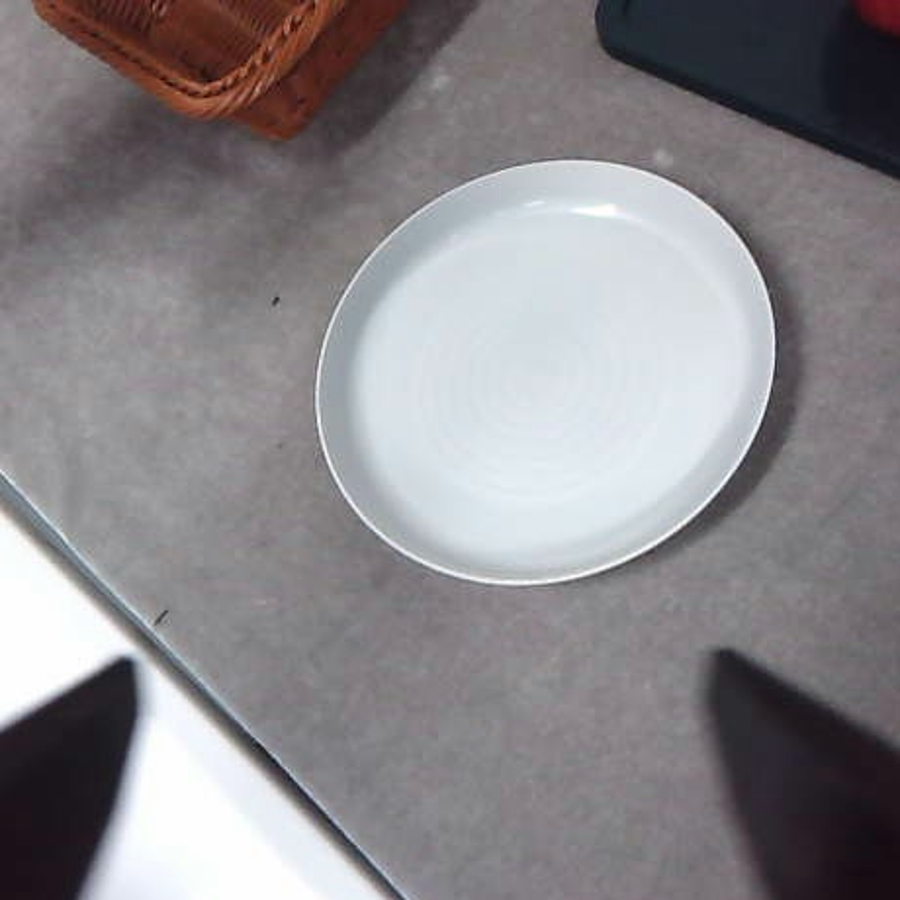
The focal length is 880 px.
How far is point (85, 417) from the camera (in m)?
0.441
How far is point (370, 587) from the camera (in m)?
0.361
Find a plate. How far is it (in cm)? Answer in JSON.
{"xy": [544, 380], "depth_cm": 36.3}
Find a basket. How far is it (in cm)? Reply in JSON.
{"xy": [261, 63], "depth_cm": 39.1}
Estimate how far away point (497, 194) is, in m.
0.389
